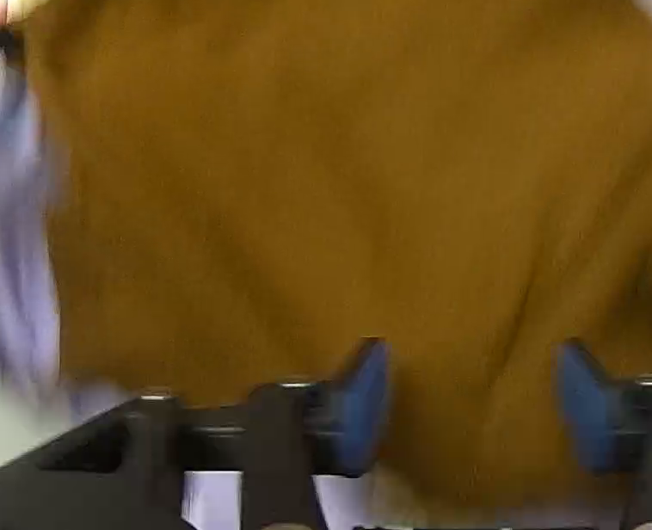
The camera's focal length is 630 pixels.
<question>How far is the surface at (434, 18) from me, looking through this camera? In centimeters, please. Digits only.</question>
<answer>21.7</answer>
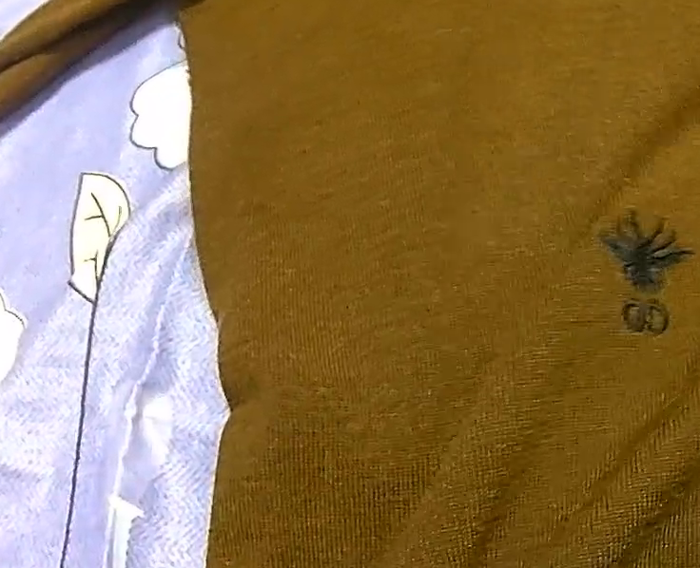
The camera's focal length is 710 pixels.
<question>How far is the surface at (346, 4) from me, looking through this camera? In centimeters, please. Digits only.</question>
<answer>24.1</answer>
